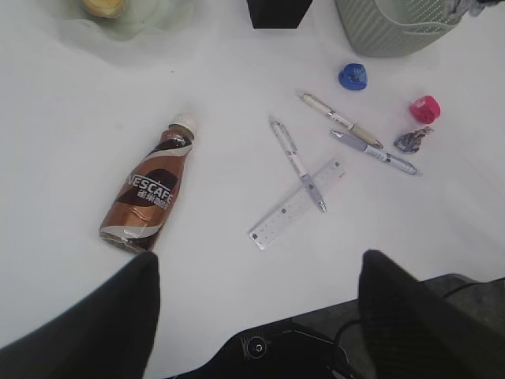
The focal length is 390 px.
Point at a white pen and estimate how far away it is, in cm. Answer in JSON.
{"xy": [278, 126], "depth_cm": 52.1}
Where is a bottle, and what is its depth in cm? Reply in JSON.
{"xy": [136, 219], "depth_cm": 38.8}
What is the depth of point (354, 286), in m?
0.493
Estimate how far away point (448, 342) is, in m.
0.072
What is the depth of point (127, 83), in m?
0.488
